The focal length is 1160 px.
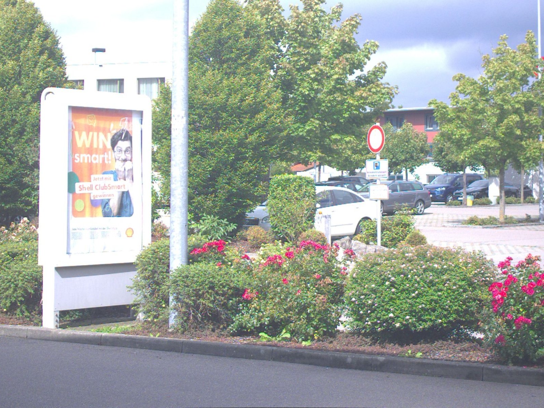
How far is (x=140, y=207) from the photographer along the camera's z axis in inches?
543

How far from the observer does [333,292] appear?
10795mm

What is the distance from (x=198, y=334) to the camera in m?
11.6

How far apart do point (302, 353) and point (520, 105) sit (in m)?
28.6

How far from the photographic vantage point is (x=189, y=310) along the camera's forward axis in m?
11.7

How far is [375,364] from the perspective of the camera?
9.84 m

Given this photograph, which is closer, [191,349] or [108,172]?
[191,349]

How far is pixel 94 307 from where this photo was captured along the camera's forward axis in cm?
1337

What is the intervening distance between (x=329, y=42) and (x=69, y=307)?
2081cm

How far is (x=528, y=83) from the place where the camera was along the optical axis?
124 ft

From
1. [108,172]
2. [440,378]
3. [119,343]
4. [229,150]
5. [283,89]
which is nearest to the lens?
[440,378]

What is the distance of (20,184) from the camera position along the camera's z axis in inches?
1261

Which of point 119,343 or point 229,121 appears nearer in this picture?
point 119,343

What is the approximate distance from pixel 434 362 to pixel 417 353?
0.60 feet

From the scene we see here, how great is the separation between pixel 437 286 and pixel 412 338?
0.67 m

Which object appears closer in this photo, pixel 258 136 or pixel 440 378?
pixel 440 378

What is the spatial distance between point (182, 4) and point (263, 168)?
14593 millimetres

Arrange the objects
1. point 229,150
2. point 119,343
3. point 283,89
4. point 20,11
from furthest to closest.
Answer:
point 20,11
point 283,89
point 229,150
point 119,343

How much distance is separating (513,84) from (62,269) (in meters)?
27.1

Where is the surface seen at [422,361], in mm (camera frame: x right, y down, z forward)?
(1281, 1332, 9909)

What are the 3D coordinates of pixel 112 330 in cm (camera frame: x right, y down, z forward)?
(-170, 134, 1242)

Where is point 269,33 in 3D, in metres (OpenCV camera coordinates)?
(-0.06, -3.98, 27.38)

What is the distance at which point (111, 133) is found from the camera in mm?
13502
